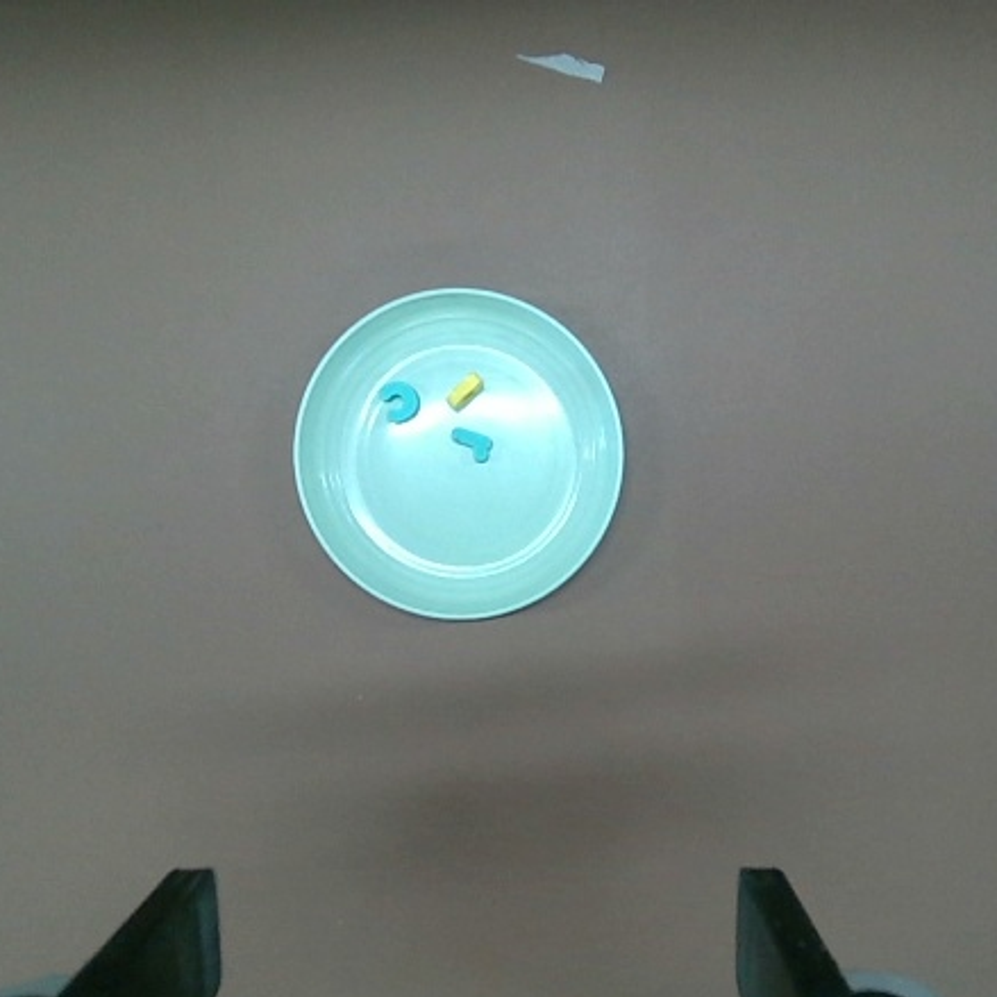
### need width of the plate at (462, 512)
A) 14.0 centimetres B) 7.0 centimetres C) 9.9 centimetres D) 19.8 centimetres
D) 19.8 centimetres

